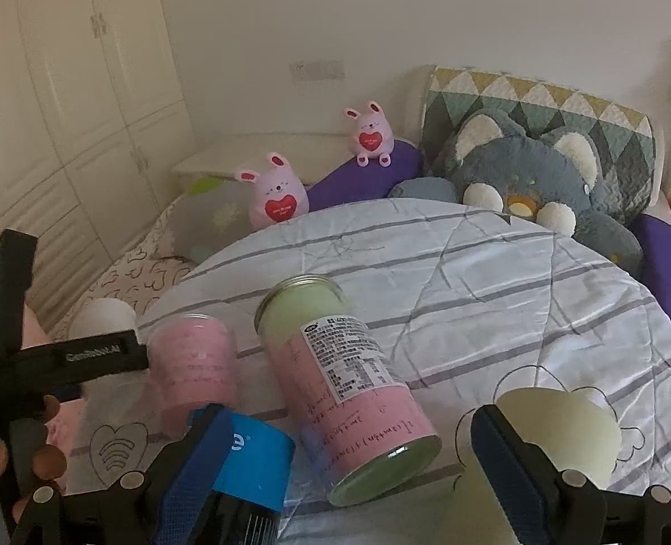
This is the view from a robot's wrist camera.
<question>From the camera's point of view, which is nearer: the spot at 363,516 or the spot at 486,398?</question>
<answer>The spot at 363,516</answer>
<question>From the camera's point of view, which is nearer: the spot at 519,148 or the spot at 295,286?</question>
<answer>The spot at 295,286</answer>
<question>From the camera's point of view, which is nearer: the spot at 443,537 or the spot at 491,380?</question>
<answer>The spot at 443,537</answer>
<question>Checking: how far is the spot at 502,445 from my camera right now? Spell it out.</question>
<answer>Eight centimetres</answer>
<question>Measure the straight-line distance from the spot at 519,148 to the spot at 363,516. Spell it out.</question>
<answer>Eighty centimetres</answer>
